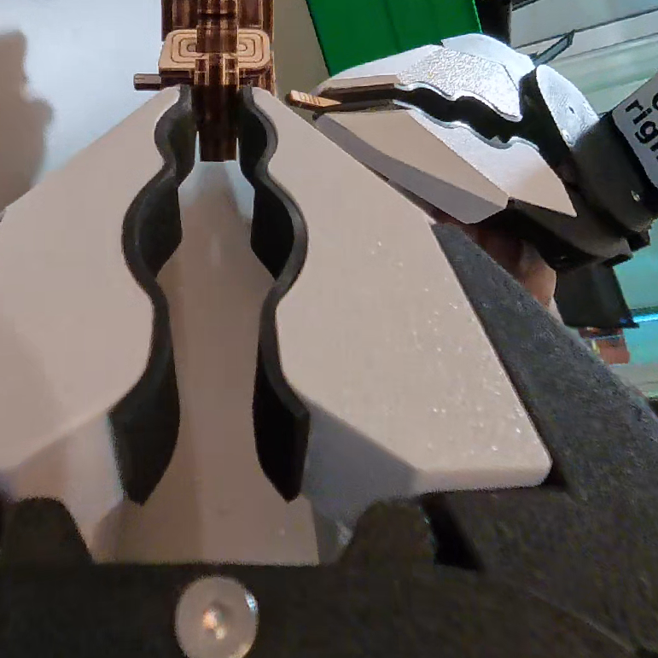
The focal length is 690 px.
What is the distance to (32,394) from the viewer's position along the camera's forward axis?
2.80 inches

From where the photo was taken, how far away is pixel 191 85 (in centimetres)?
13.7

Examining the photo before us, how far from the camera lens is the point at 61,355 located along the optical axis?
0.07m

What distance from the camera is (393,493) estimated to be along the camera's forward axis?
73mm

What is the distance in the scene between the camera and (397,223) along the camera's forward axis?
96 millimetres

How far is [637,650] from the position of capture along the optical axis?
0.06m

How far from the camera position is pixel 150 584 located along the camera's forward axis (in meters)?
0.06

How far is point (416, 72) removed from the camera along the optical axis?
200 millimetres
